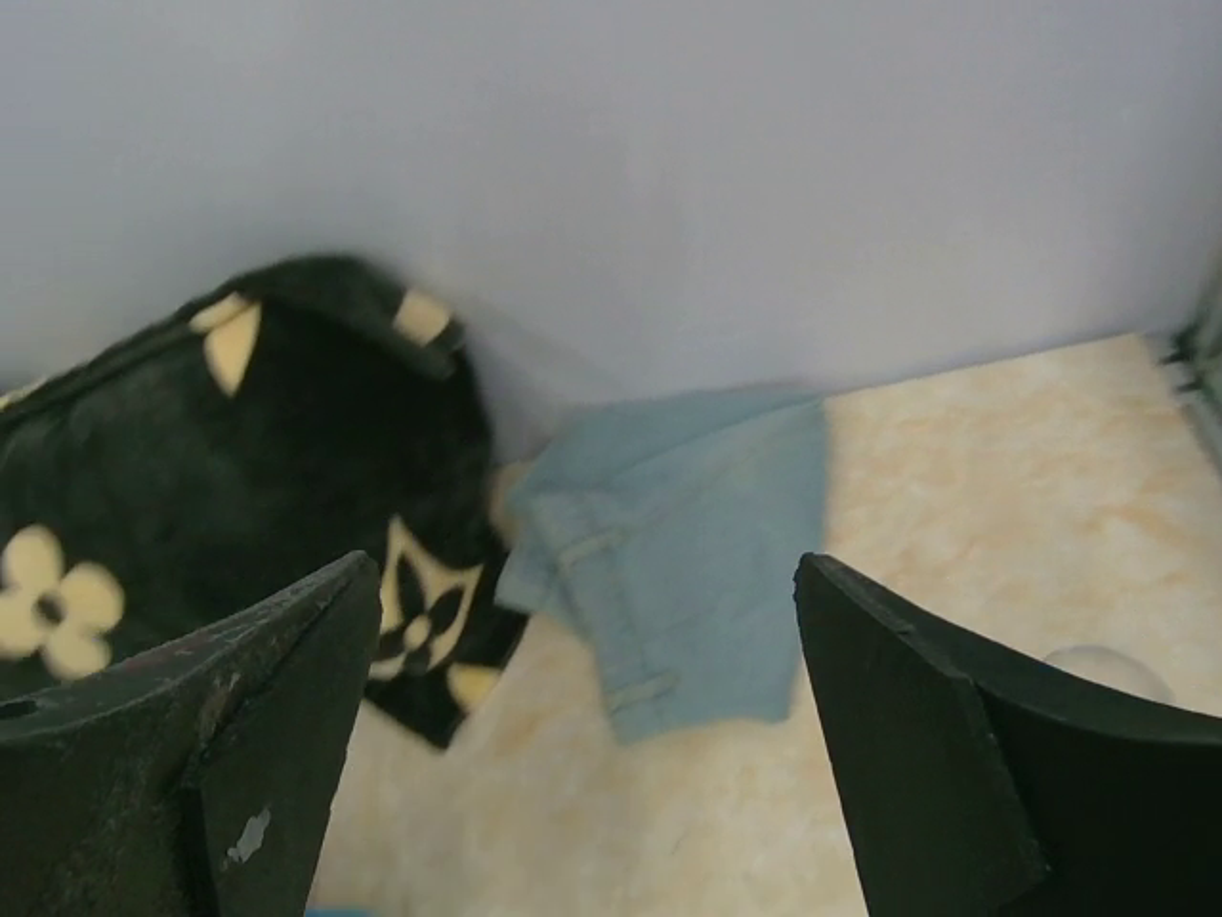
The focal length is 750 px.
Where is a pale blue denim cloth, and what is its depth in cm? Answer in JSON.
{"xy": [669, 514], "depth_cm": 60.7}
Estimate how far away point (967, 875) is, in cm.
8.2
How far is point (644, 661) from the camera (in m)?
0.557
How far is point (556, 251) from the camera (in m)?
0.528
